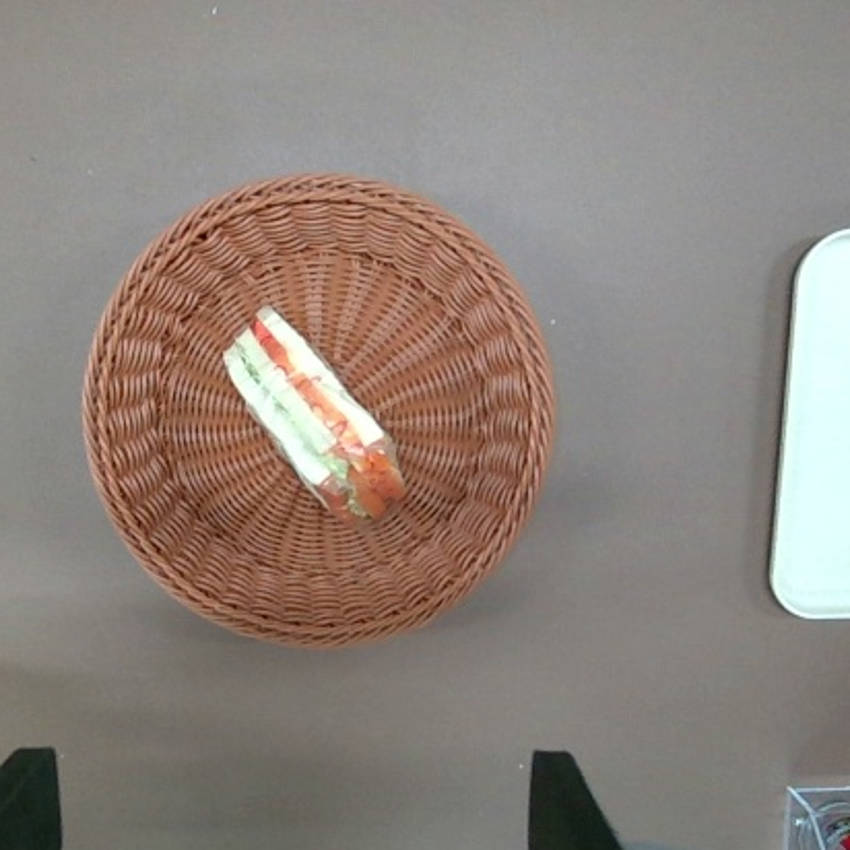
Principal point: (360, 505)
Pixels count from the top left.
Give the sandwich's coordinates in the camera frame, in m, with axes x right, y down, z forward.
(-0.027, -0.051, 0.445)
